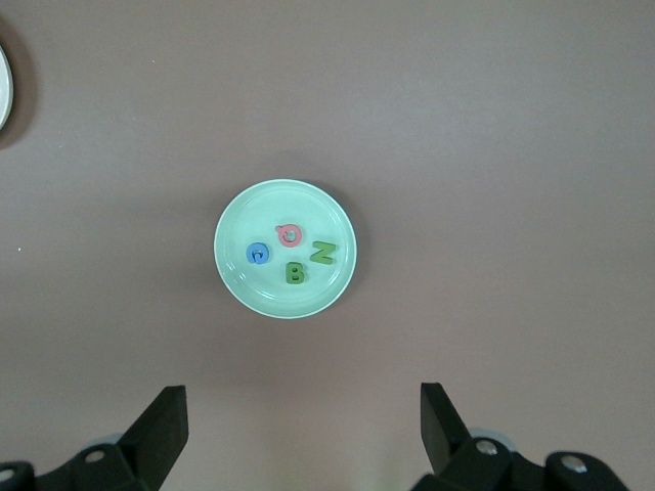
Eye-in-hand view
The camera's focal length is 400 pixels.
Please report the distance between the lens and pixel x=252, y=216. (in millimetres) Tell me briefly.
Pixel x=252, y=216 lies at roughly 562 millimetres from the camera.
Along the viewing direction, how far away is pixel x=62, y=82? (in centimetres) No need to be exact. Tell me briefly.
The range from the camera to pixel x=62, y=82 is 54 centimetres.
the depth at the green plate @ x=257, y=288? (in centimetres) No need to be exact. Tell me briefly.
From the viewpoint of this photo, the green plate @ x=257, y=288 is 58 centimetres away.
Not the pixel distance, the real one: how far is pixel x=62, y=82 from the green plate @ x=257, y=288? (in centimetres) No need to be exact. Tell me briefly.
Pixel x=62, y=82 and the green plate @ x=257, y=288 sit about 39 centimetres from each other.
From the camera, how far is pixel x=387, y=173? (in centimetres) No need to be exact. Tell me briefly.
Along the camera's viewing axis, pixel x=387, y=173 is 54 centimetres out.
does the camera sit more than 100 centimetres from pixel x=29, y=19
Nope
